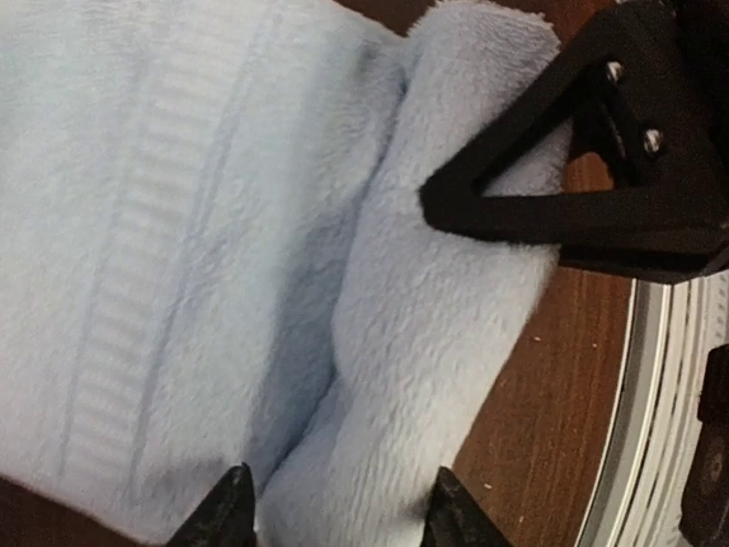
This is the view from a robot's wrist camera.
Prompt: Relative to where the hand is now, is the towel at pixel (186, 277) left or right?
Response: left

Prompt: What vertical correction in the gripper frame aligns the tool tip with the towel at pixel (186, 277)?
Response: up 37 mm

